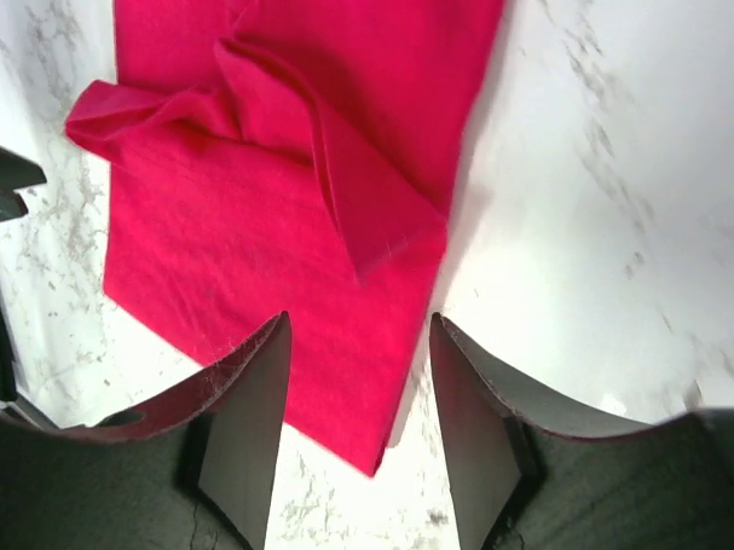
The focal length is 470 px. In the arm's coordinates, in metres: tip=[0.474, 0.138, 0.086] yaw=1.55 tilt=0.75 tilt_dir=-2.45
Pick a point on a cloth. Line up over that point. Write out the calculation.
Cloth: at (277, 127)
Going straight down, the gripper lands at: (440, 268)
Gap right in the picture: about -0.077 m
Gap up in the picture: about 0.056 m
Picture right, in the arm's axes = (cos(yaw), sin(yaw)) = (cos(1.55), sin(1.55)) = (0.021, 1.000)
Picture up, in the arm's axes = (-sin(yaw), cos(yaw)) = (-1.000, 0.021)
Move = gap right * picture right + gap up * picture up = -0.077 * (0.021, 1.000) + 0.056 * (-1.000, 0.021) = (-0.058, -0.076) m
Goal = tip + move = (0.474, 0.138) + (-0.058, -0.076) = (0.416, 0.062) m
Distance to move = sqrt((-0.058)^2 + (-0.076)^2) = 0.096 m
Lined up before the move (within 0.02 m)? 0.096 >= 0.02, so no
